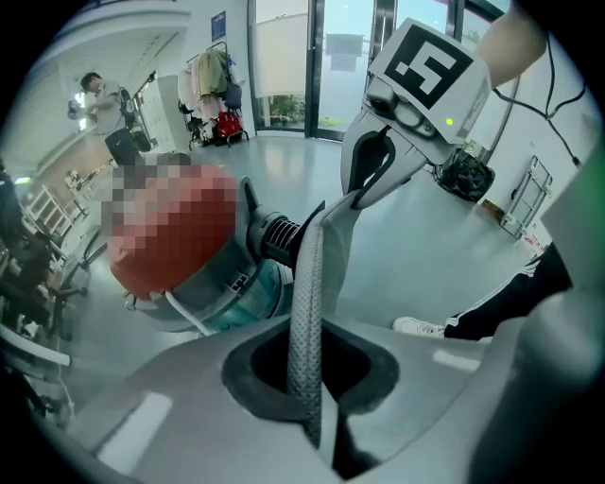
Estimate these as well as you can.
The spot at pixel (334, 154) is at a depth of 53.9 inches.
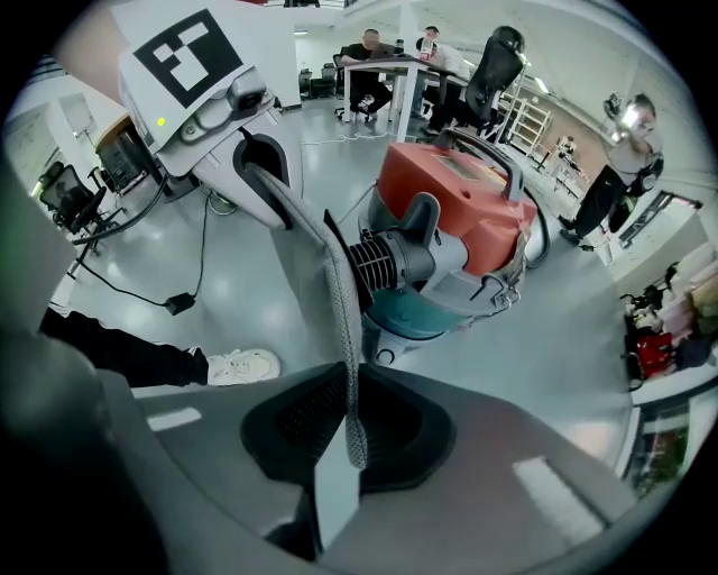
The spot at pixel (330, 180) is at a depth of 34.7 inches.
